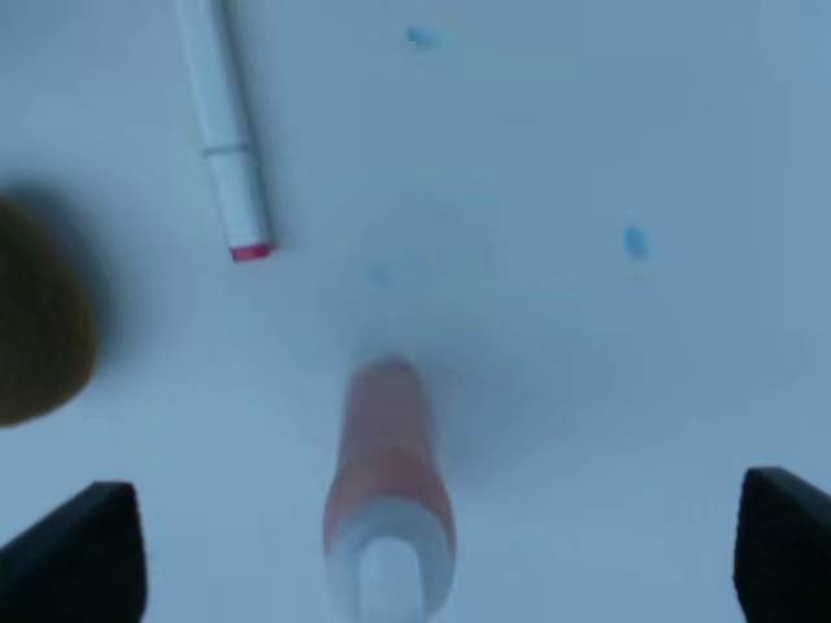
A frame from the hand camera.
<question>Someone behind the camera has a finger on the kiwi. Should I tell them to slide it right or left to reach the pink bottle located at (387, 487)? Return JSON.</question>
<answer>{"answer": "right"}</answer>
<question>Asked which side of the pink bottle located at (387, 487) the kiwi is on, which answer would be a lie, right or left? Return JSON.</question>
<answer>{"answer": "right"}</answer>
